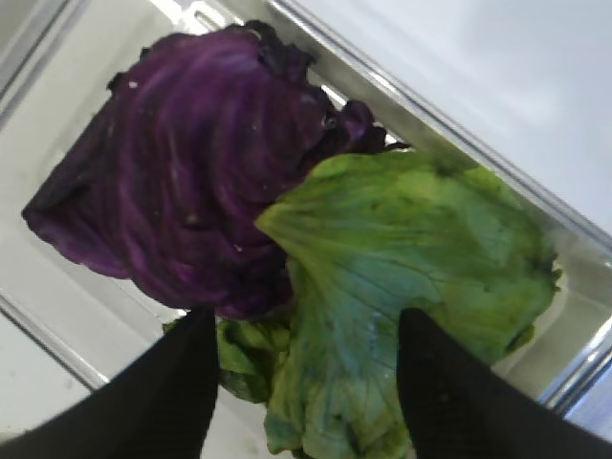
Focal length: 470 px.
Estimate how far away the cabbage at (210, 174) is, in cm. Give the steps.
Real span: about 10.1 cm
Opposite edges: (136, 283), (296, 48)
Span in the image = sqrt((296 - 136)^2 + (283 - 48)^2) = 284 px
Distance = focal length * real span / span in the image = 470 * 10.1 / 284 = 16.7 cm
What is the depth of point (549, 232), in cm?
15.5
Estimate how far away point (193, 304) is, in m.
0.164
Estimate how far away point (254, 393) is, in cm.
18.0
